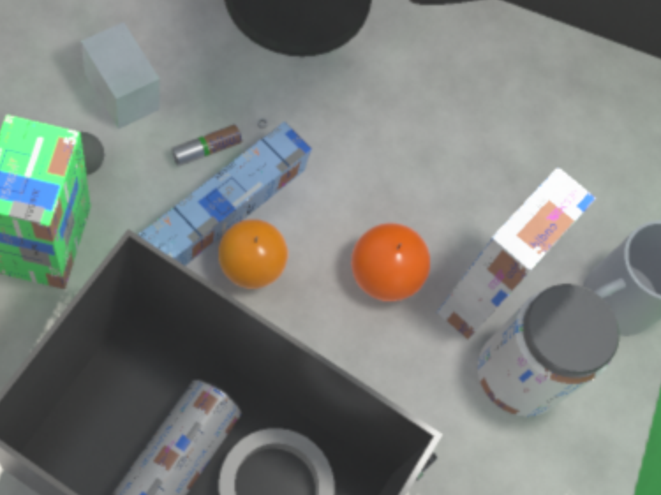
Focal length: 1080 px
What depth does the camera see the battery at [207, 145] at, in meters? Answer in JSON. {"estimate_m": 1.077}
What depth does the camera see the spot at [372, 402] at, in meters? Answer in JSON. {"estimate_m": 0.863}
What depth does the camera see the spot at [161, 314] at, in meters? Answer in JSON. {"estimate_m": 1.002}
What depth does the camera see the spot at [245, 317] at, in meters? Answer in JSON. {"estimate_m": 0.871}
What depth does the camera see the spot at [263, 198] at, in meters? Answer in JSON. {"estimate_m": 1.068}
What depth does the camera see the spot at [286, 383] at, in meters? Answer in JSON. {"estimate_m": 0.954}
Estimate depth: the spot at [577, 212]. Measure in meters. Answer in JSON. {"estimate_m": 0.912}
The spot at [217, 14] is how far from the camera, in meters? Answer in JSON. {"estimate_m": 1.160}
